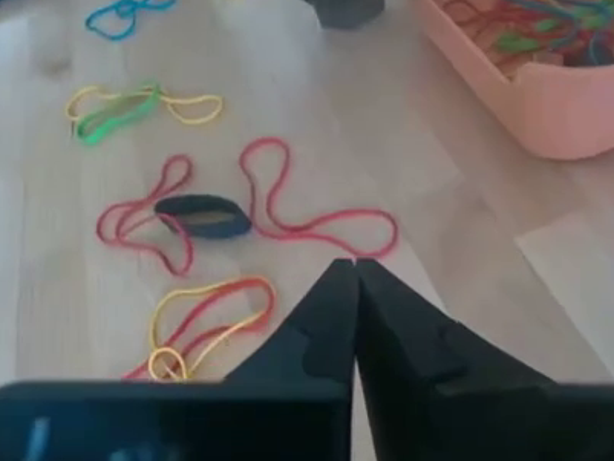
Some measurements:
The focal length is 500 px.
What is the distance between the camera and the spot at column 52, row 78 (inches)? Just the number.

17.7

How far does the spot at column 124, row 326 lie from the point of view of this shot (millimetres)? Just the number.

284

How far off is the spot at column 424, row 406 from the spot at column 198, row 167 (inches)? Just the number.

11.8

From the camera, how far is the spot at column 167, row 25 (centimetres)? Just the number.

45.7

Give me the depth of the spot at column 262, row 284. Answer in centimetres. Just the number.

27.8

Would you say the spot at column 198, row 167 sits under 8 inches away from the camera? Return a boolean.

false

